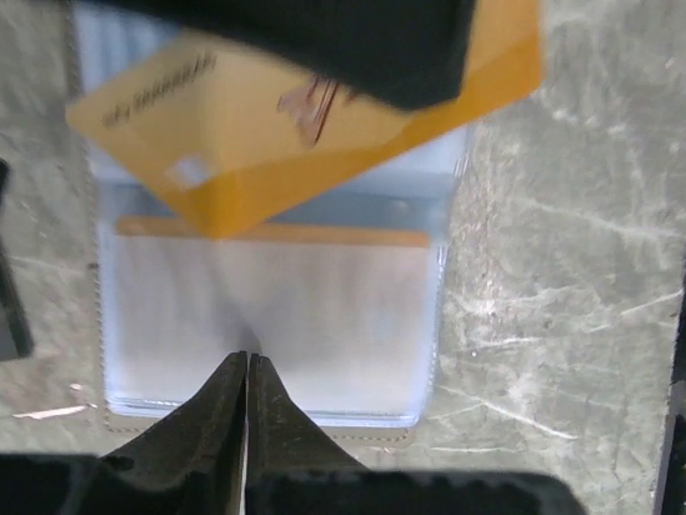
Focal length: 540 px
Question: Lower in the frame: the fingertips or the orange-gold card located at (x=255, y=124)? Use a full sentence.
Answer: The fingertips are lower in the frame.

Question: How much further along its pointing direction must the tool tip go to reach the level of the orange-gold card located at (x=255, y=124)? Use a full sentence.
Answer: The orange-gold card located at (x=255, y=124) lies ahead of the gripper tips, along the gripper axis, by 0.8 in.

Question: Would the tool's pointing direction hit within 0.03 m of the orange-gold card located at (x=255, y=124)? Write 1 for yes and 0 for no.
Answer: 0

